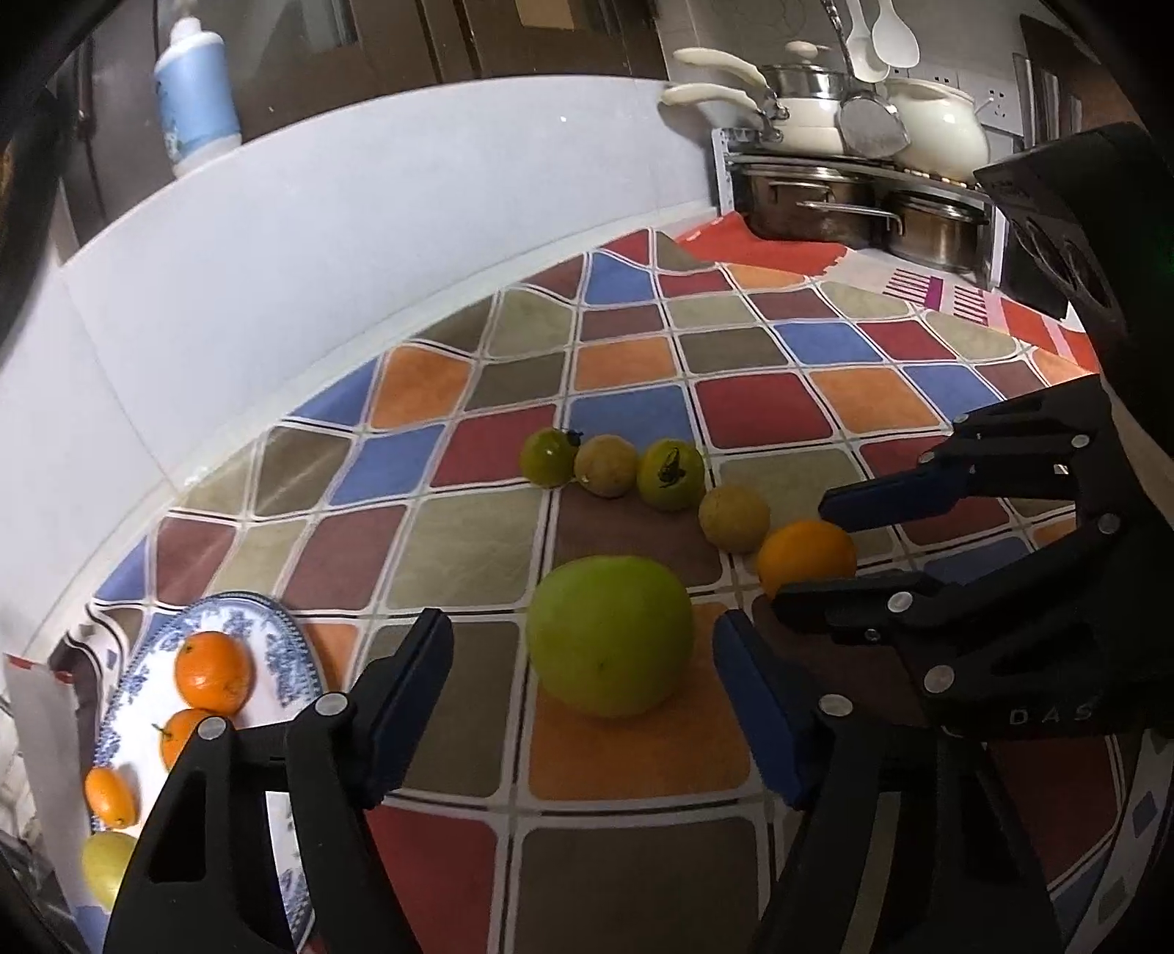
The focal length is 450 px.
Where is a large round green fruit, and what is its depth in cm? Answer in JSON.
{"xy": [609, 624], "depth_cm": 11.1}
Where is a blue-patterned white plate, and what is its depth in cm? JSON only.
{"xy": [287, 700], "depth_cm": 14.1}
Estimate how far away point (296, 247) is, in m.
0.235
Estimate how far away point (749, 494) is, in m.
0.159
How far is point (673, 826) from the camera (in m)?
0.101
